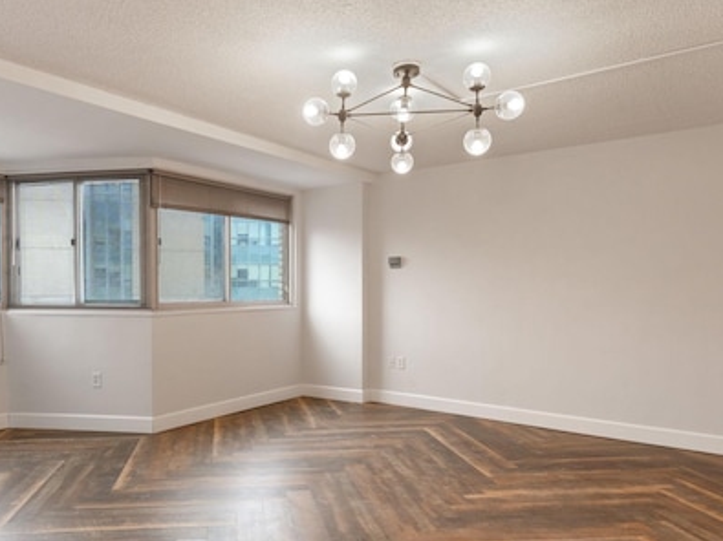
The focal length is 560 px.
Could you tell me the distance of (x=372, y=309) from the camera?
18.7 feet

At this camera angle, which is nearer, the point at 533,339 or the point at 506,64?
the point at 506,64

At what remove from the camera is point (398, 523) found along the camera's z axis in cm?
276

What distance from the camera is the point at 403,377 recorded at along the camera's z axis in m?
5.50

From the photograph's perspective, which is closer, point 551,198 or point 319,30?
point 319,30

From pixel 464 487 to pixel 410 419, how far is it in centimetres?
160

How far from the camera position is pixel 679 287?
441 centimetres

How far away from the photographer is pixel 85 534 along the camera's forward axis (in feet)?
7.94

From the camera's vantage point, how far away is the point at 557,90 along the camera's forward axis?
11.3 feet

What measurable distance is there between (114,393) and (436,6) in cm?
357

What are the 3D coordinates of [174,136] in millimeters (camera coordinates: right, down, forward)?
(-1269, -906, 3732)

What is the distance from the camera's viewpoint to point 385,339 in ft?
18.4

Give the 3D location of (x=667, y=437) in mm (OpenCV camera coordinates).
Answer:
(2185, 1230, 4384)

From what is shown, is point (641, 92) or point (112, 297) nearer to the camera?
point (641, 92)

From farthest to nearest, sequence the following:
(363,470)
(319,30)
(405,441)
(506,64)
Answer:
(405,441)
(363,470)
(506,64)
(319,30)

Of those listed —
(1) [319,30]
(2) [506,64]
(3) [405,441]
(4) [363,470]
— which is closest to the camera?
(1) [319,30]

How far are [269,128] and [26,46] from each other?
173 centimetres

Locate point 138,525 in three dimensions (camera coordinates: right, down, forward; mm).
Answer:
(-1086, 1244, 2559)

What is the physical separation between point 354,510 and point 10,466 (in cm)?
223

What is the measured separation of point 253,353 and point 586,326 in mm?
2859

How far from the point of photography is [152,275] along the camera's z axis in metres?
4.37

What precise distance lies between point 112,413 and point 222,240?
1846 mm

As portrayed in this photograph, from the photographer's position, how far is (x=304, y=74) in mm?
2968
